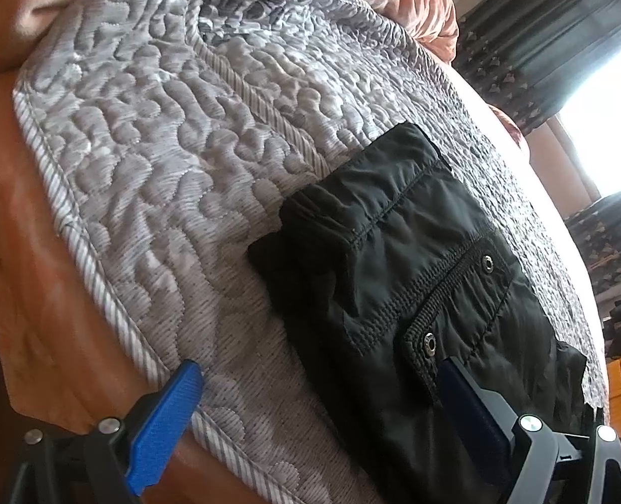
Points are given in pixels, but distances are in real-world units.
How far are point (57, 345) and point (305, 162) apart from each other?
17.4cm

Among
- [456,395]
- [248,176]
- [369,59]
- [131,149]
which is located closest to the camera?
[456,395]

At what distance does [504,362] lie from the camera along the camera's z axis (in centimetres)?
15.9

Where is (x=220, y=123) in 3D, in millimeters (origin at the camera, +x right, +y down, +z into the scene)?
(-56, -81, 176)

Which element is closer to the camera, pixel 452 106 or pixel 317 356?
pixel 317 356

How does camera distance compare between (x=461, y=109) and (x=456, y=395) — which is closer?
(x=456, y=395)

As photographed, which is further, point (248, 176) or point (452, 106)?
point (452, 106)

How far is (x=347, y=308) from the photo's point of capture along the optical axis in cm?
12.6

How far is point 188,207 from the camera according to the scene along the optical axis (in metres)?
0.139

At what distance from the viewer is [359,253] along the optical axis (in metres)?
0.132

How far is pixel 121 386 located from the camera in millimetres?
97

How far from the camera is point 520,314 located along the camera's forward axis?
7.02 inches

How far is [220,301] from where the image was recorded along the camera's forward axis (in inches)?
5.09

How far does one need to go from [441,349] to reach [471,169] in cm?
32.3

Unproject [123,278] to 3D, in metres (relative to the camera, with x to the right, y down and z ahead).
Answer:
(-0.077, 0.010, 0.110)

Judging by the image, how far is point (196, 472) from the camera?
9.5cm

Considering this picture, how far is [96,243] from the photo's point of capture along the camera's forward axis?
0.359 feet

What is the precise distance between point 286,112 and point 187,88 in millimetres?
74

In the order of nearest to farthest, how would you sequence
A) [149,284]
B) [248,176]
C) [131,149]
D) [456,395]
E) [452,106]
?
[456,395]
[149,284]
[131,149]
[248,176]
[452,106]

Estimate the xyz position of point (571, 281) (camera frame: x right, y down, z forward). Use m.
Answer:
(0.696, 0.064, 0.604)

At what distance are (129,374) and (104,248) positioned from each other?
0.053 metres

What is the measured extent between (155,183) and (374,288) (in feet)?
0.383

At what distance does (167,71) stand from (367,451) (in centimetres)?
25.6
